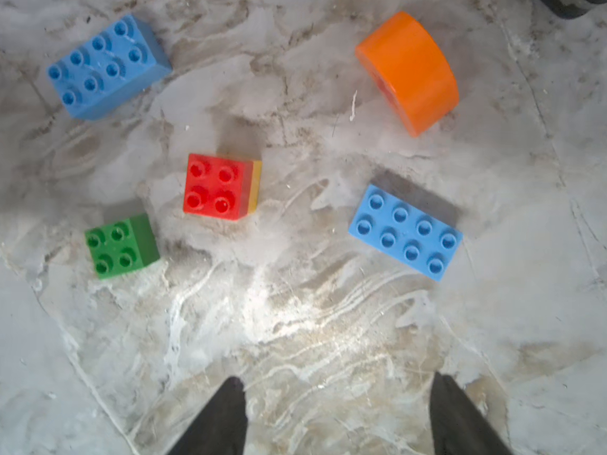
Would the orange half-round seen at (409,71) be more than 0.081 m from the camera in this shot? Answer in JSON.
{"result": true}

Estimate depth: the red brick seen at (218,185). In m, please. Answer in JSON.
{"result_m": 0.205}

How far away does the point at (400,318) sit from the point where this was shot? In m, please. Answer in JSON.
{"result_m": 0.242}

What depth does the camera see the point at (250,268) at? In m, please. Answer in JSON.
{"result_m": 0.252}

